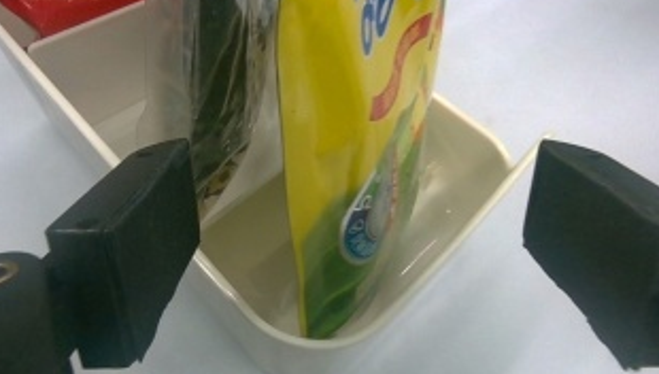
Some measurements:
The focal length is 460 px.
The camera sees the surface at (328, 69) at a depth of 9.6 cm.
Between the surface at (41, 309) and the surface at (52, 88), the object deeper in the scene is the surface at (52, 88).
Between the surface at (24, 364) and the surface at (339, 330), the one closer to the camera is the surface at (24, 364).
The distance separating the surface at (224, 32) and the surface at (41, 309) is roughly 8.4 cm.
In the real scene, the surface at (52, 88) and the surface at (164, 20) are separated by 5.8 cm, point to point.
